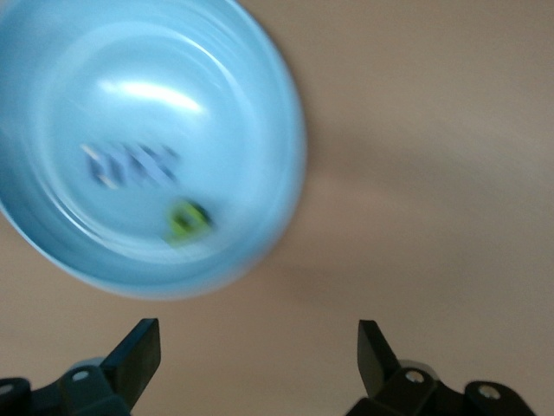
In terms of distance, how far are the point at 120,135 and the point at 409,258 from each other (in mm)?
213

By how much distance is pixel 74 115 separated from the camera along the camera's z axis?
210 mm

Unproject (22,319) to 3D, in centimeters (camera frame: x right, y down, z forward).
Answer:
(-20.0, 8.4, 25.9)

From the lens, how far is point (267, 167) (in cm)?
21.4

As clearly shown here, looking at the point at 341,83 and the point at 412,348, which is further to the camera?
the point at 412,348

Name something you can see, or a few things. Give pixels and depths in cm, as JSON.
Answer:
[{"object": "blue plate", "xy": [152, 142], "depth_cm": 21.5}]

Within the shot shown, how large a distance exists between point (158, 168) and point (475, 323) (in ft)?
0.847

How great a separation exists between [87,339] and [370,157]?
0.255 metres

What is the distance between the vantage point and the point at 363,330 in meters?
0.139

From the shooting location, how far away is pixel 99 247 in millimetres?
231

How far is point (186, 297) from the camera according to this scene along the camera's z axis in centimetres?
25.1

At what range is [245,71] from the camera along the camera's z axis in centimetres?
19.7

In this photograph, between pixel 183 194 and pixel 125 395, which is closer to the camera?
pixel 125 395

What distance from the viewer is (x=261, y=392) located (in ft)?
0.899

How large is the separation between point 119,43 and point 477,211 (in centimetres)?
25.5

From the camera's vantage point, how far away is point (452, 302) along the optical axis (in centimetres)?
25.0

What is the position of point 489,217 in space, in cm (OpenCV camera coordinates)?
(14.5, 0.4, 23.1)

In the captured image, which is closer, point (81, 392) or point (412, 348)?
point (81, 392)
